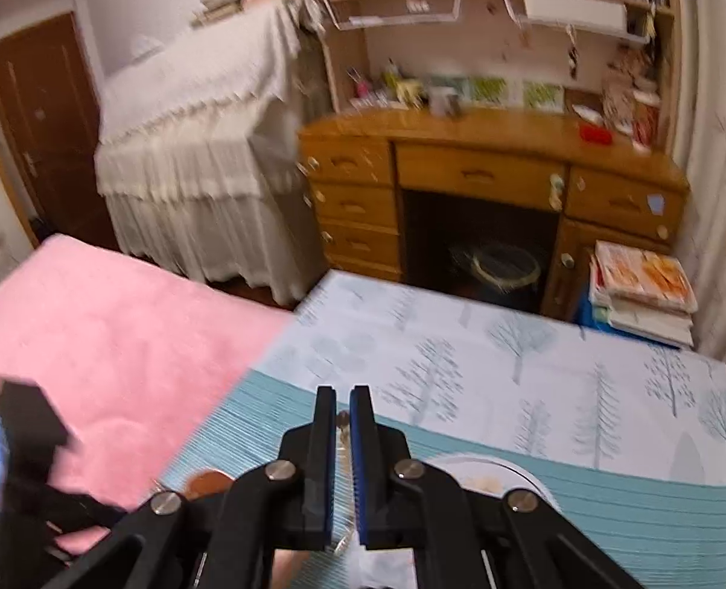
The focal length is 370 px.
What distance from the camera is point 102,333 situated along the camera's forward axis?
2.464ft

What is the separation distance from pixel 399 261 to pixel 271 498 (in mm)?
1202

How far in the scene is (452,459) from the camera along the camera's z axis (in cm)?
33.8

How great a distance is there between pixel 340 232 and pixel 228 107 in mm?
631

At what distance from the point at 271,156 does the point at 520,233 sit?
893 millimetres

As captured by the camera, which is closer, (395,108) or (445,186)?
(445,186)

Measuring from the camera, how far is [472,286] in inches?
50.29

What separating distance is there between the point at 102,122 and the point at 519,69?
7.257 feet

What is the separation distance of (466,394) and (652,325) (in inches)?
21.36

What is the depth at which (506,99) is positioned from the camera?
3.902 ft

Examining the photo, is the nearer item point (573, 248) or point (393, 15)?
point (573, 248)

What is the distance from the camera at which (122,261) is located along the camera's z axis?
1003 mm

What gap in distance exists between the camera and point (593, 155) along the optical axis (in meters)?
0.759

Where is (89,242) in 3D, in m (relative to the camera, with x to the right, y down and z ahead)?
(-2.323, -0.464, 2.505)

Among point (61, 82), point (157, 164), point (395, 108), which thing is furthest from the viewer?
point (61, 82)

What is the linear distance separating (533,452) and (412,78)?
1408mm

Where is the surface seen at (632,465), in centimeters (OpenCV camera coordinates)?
(29.0, 17.8, 28.3)

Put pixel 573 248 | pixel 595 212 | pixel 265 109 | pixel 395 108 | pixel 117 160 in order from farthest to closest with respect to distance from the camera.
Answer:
pixel 117 160 → pixel 395 108 → pixel 265 109 → pixel 573 248 → pixel 595 212

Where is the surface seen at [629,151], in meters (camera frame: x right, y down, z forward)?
(0.759, -0.404, 0.784)

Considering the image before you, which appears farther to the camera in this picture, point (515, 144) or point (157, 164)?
point (157, 164)

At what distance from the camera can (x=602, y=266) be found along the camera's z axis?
0.687m

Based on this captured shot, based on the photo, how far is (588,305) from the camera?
2.516ft

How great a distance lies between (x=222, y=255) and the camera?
5.138 ft
